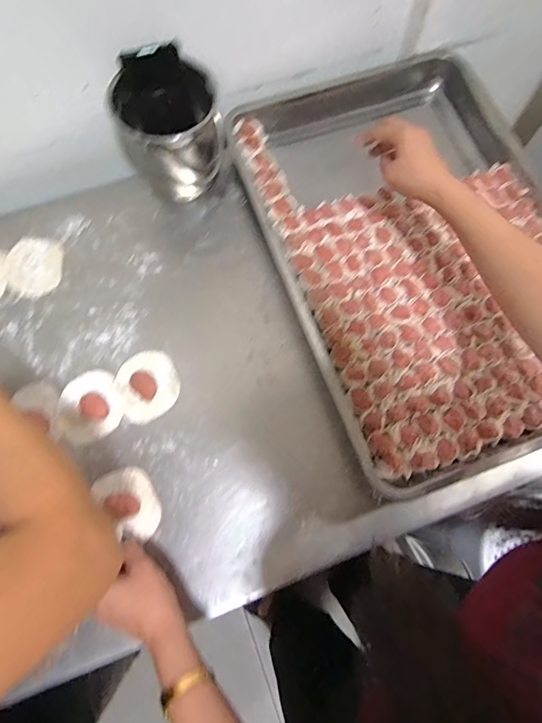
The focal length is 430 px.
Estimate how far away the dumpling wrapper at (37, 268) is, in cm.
60.0
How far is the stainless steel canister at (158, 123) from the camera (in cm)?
58.5
